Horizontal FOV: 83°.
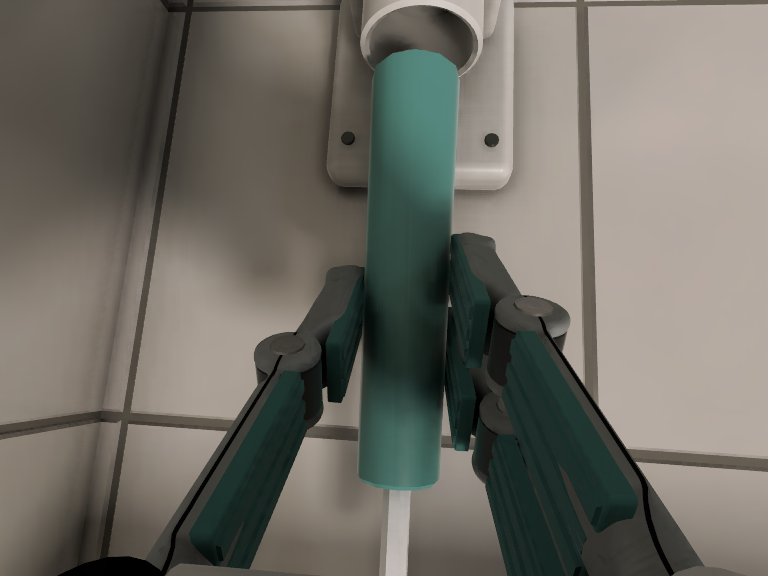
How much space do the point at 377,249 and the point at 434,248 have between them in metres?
0.02

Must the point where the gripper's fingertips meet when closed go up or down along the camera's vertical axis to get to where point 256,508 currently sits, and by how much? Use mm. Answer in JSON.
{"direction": "down", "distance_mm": 26}

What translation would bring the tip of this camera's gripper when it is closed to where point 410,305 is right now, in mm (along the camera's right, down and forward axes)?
(1, -4, -9)

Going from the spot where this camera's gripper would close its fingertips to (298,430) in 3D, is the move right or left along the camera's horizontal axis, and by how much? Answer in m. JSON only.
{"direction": "left", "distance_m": 0.025}

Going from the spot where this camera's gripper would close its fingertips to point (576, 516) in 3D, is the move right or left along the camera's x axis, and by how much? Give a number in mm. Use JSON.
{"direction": "right", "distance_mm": 18}

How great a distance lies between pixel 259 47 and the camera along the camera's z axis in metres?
0.22

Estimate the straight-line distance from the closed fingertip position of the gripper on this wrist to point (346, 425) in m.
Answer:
0.07

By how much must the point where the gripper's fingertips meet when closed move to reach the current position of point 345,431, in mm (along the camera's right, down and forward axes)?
(-23, 52, 54)

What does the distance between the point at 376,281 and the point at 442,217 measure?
0.03 metres

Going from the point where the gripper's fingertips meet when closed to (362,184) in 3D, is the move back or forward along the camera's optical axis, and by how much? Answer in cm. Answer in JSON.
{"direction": "forward", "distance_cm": 6.3}

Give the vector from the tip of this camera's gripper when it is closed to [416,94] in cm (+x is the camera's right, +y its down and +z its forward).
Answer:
(0.3, -6.8, 0.1)

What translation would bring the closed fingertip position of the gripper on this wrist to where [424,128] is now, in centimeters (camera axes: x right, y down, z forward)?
(0.6, -5.7, 0.0)

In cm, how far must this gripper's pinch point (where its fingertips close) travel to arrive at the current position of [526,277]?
8.1

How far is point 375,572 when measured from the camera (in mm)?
172

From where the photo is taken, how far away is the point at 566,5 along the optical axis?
0.693 feet

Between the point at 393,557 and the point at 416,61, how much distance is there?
14.4cm

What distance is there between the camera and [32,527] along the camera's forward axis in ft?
0.52

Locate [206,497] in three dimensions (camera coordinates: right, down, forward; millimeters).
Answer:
(-25, 30, 62)

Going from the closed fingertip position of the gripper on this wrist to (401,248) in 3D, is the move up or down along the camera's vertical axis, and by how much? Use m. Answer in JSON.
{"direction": "up", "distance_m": 0.021}

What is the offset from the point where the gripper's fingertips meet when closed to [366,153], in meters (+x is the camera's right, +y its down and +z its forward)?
(-0.014, -0.066, 0.052)
